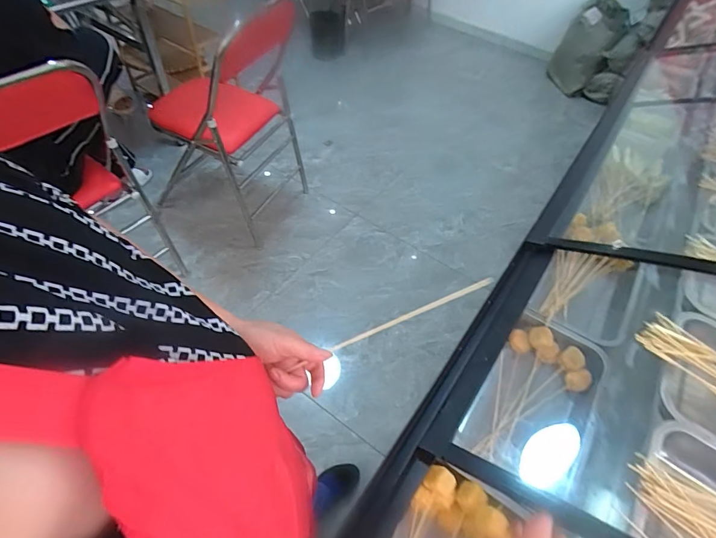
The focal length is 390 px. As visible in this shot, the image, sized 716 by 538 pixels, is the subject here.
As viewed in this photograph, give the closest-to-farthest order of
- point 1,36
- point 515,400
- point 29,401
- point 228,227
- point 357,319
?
point 29,401 < point 515,400 < point 1,36 < point 357,319 < point 228,227

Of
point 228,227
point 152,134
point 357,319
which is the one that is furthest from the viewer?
point 152,134

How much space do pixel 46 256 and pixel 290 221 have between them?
169.9cm

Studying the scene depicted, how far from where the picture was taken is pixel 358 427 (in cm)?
129.0

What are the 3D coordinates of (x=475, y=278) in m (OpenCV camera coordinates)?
(0.502, 0.040, 1.677)

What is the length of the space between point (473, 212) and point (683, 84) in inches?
34.94

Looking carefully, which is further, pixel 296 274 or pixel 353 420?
pixel 296 274

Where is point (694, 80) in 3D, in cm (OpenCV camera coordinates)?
(101.0, -56.6, 117.7)

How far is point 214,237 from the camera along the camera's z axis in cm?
181.1

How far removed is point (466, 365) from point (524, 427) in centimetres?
19.4

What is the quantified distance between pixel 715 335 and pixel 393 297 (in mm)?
1056

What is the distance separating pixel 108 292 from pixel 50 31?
89.8 centimetres

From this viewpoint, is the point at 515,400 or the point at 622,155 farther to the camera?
the point at 622,155

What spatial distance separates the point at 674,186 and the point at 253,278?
4.632 feet

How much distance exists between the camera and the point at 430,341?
150.4cm

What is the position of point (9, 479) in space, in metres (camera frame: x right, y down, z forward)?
(-0.133, 0.080, 0.150)

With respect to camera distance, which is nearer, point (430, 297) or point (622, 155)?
point (622, 155)

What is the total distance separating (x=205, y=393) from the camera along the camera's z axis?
23.3cm

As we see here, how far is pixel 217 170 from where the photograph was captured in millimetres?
2013

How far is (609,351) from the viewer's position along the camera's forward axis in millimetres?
691

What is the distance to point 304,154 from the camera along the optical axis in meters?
2.249

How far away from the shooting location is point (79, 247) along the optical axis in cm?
22.2

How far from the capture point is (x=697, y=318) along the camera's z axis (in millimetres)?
592
